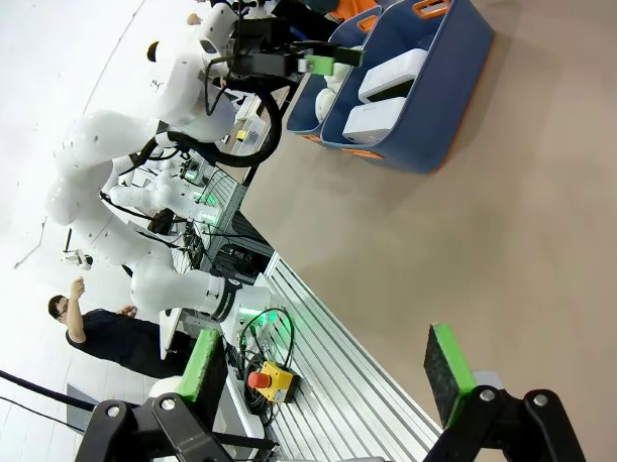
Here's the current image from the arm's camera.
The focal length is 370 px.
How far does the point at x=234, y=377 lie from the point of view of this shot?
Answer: 102.1 centimeters
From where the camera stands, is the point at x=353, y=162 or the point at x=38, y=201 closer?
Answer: the point at x=353, y=162
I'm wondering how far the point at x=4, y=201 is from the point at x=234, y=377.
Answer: 490.8 centimeters
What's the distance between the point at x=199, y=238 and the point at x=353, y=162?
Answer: 201.9 centimeters
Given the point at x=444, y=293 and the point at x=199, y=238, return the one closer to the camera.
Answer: the point at x=444, y=293
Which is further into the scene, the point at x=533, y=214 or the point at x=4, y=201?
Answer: the point at x=4, y=201
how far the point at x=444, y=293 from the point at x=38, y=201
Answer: 538.1 centimeters
